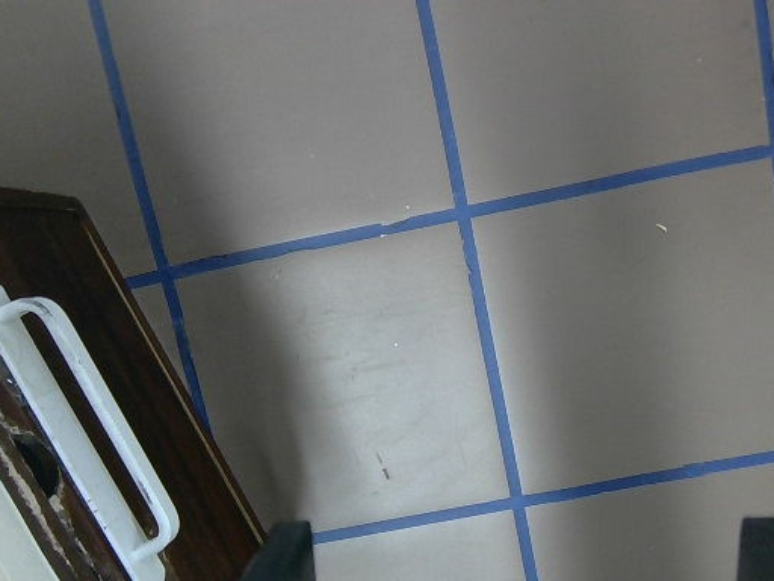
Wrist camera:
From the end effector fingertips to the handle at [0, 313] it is 36 cm.
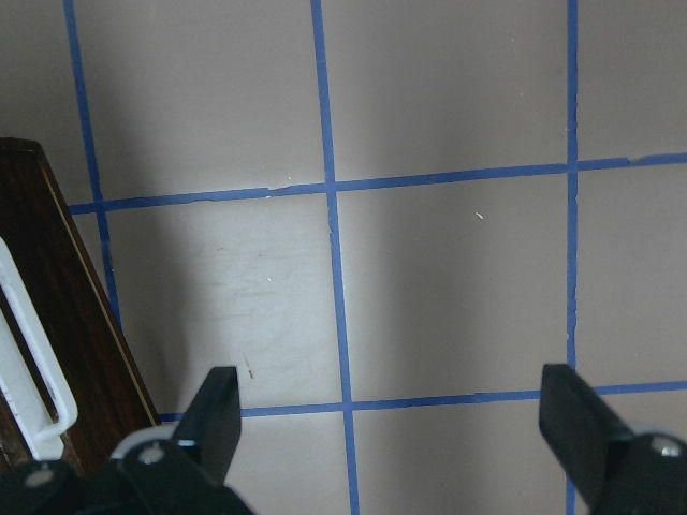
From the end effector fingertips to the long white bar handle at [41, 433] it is 34 cm.
